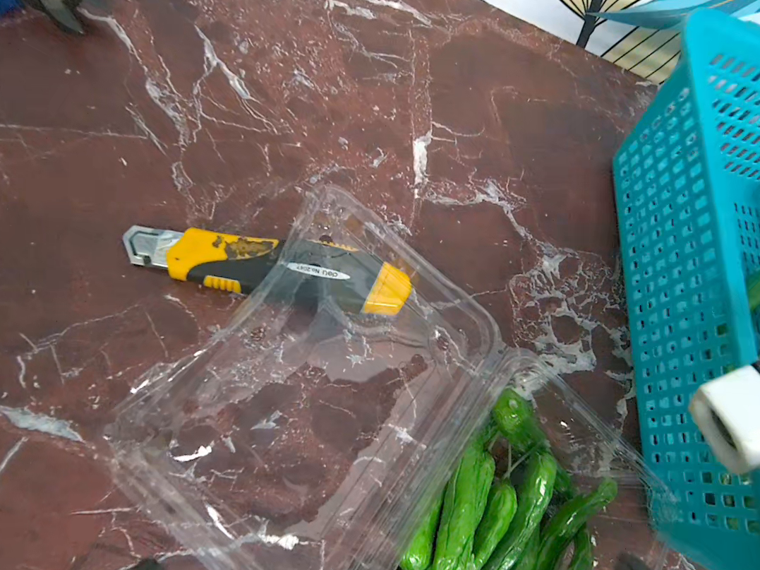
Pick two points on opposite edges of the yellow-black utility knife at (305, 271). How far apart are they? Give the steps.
Real span ≈ 16.1 cm
Opposite edges: (123, 242), (412, 289)
Apparent span = √((412 − 123)² + (289 − 242)²) = 293 px
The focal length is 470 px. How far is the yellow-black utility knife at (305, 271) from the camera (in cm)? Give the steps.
Depth = focal length × real span / apparent span = 470 × 16.1 / 293 = 25.8 cm
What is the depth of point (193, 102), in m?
0.29
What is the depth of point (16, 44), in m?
0.27
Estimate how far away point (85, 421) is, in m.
0.23
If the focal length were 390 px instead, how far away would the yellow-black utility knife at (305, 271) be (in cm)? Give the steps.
Depth = focal length × real span / apparent span = 390 × 16.1 / 293 = 21.4 cm
